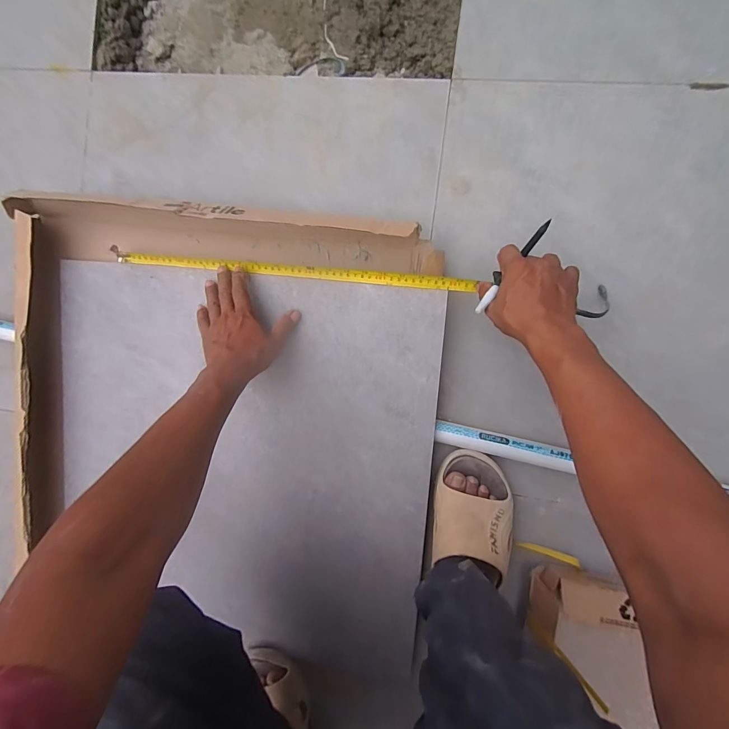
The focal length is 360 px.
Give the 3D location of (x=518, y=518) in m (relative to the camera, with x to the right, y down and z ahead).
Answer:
(0.229, 0.229, 0.534)

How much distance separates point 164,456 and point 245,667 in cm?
23.3

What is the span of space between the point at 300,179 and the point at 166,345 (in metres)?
0.330

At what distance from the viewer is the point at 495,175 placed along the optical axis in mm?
517

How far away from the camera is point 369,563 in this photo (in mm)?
542

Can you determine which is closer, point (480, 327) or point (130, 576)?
point (130, 576)

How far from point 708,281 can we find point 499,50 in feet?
1.404

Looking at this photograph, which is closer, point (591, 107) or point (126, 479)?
point (126, 479)

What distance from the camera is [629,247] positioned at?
49.5cm

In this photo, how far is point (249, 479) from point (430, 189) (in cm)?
51.5

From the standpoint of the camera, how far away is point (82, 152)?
1.985ft

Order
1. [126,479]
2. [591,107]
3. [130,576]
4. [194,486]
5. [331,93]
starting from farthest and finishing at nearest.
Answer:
[331,93], [591,107], [194,486], [126,479], [130,576]

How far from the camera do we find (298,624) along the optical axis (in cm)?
56.3

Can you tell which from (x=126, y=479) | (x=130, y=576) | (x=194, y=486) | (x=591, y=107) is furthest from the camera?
(x=591, y=107)

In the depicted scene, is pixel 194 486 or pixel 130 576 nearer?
pixel 130 576

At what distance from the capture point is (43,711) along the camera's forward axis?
18.1 cm

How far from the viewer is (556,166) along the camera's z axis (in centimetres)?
50.5

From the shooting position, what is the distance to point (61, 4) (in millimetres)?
590

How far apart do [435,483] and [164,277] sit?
506mm

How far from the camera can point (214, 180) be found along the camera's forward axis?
0.581 metres

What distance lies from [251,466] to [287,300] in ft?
0.839

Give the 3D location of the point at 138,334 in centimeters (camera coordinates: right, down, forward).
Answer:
(-34.6, -4.6, 54.8)

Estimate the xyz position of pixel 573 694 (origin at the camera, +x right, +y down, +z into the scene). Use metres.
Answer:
(0.139, 0.219, 0.239)
